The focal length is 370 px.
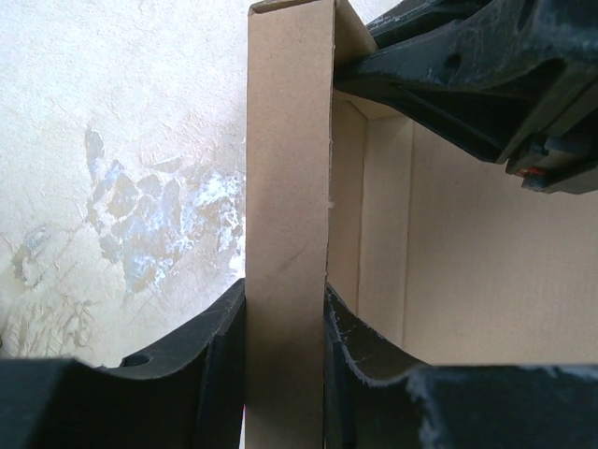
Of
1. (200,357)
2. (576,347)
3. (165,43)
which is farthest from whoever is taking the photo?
(165,43)

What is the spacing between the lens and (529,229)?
0.192 m

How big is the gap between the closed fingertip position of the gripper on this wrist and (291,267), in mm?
41

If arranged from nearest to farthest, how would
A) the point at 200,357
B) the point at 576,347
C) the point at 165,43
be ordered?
1. the point at 200,357
2. the point at 576,347
3. the point at 165,43

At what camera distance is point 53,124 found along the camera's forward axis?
0.819ft

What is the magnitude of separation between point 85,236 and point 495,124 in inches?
10.07

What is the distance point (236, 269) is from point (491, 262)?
0.513ft

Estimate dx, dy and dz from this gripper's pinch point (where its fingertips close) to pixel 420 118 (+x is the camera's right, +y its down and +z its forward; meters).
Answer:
(0.056, -0.070, 0.002)

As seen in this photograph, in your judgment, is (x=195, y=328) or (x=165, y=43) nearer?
(x=195, y=328)

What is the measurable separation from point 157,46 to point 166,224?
0.394 feet

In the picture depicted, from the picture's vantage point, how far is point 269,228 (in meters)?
0.111

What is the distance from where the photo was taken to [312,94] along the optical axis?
10.1 cm

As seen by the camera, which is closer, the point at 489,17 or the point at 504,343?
the point at 489,17

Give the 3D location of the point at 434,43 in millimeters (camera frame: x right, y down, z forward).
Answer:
(38, -54, 106)

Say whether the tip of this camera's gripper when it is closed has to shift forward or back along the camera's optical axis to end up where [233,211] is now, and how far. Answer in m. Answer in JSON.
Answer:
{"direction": "forward", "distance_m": 0.097}

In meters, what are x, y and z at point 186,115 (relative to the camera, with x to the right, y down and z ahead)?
(-0.080, -0.075, 0.244)

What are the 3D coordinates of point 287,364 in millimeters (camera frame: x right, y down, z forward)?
(-5, 42, 113)

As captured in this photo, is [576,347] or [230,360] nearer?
[230,360]

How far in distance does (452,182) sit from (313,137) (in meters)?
0.127

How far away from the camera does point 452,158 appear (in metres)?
0.199

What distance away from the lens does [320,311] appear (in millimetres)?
109

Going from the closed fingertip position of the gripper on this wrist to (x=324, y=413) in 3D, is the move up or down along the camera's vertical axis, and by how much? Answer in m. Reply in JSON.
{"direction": "down", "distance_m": 0.019}

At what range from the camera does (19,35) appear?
0.816ft

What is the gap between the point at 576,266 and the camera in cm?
18.8

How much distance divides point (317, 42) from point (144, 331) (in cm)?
22.6

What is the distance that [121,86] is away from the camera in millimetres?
246

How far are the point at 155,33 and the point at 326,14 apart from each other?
19.3cm
